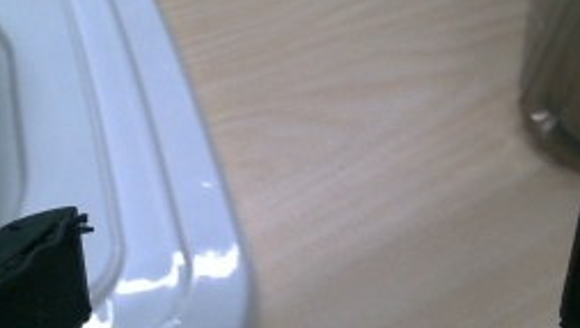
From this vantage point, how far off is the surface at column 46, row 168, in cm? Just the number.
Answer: 17.0
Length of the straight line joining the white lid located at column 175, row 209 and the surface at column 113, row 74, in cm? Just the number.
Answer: 7.0
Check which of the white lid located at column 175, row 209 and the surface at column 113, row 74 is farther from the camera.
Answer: surface at column 113, row 74
